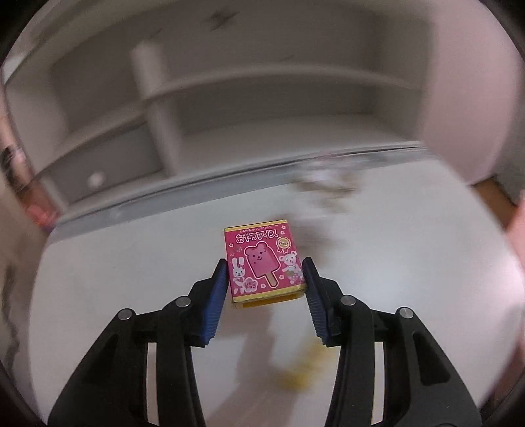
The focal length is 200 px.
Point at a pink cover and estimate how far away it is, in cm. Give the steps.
Position in the image: (263, 260)
Edges: (228, 264), (296, 254)
Size in the image = sqrt((296 - 228)^2 + (264 - 254)^2) = 69 px
Actual size ≈ 4.0 cm
Distance = focal length * actual size / size in the image = 200 * 4.0 / 69 = 11.6 cm
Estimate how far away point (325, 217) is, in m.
0.207
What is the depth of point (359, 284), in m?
0.154
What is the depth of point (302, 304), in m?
0.148
